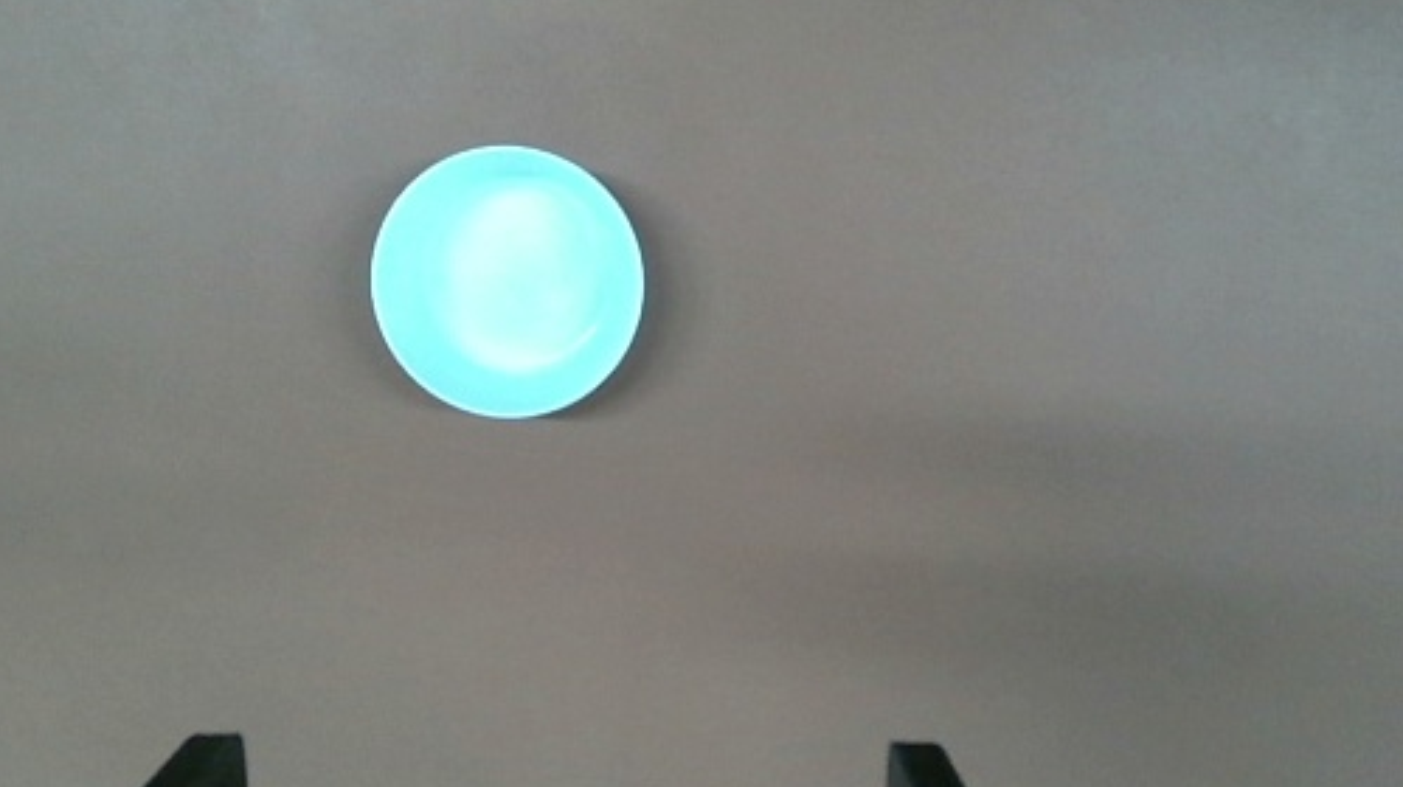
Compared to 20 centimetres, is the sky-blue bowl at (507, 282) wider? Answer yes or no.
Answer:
no
